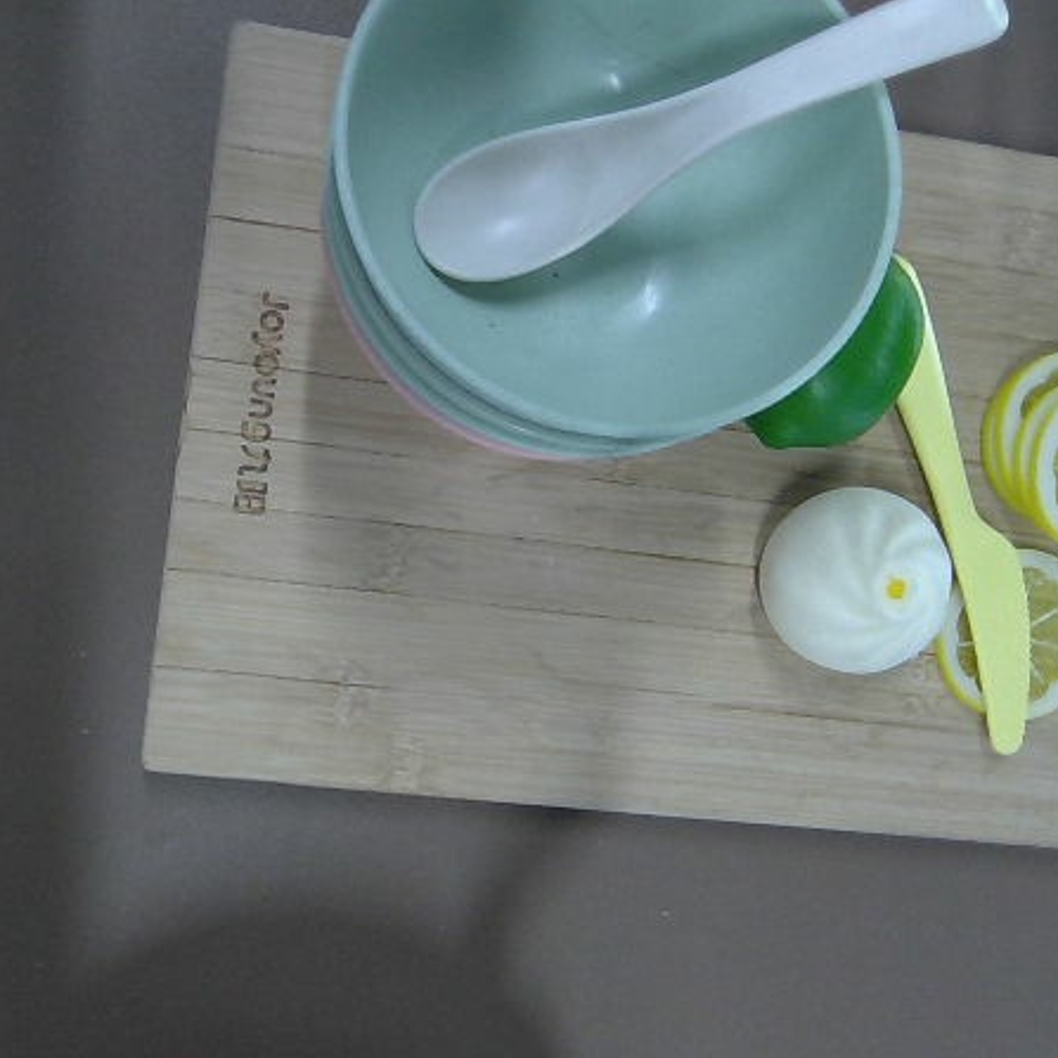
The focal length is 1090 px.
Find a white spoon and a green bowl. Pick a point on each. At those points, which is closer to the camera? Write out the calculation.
White spoon: pixel (673, 126), depth ≈ 27.8 cm
Green bowl: pixel (673, 278), depth ≈ 30.8 cm
Depths: 27.8 < 30.8
Closer: white spoon
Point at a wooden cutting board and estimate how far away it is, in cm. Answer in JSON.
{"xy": [578, 704], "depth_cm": 36.4}
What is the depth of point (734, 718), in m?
0.371
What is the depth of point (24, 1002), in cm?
35.0
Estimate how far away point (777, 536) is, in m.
0.360
